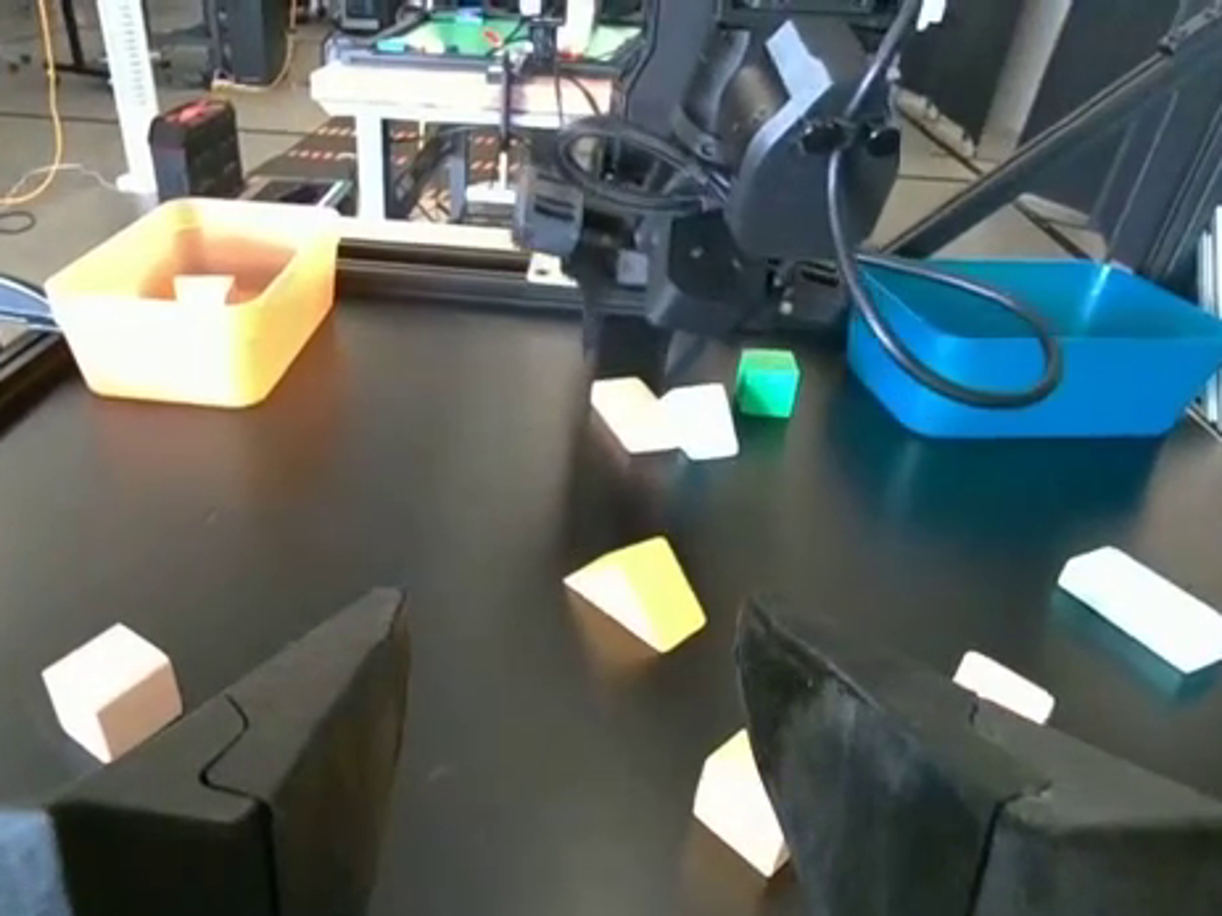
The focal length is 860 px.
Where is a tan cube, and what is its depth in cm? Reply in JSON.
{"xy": [114, 695], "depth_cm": 28.4}
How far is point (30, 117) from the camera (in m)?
4.296
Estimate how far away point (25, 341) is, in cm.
53.3
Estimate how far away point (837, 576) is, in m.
0.391
